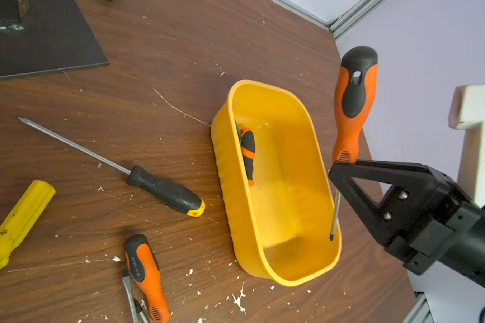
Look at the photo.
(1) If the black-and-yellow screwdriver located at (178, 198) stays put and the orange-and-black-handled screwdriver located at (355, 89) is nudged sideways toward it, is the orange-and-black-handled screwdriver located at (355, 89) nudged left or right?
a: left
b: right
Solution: a
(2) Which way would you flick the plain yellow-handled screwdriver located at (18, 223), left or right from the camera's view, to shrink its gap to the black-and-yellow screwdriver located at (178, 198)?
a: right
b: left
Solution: a
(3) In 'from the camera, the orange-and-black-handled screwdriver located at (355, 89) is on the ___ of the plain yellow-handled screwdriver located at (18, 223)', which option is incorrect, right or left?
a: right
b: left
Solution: b
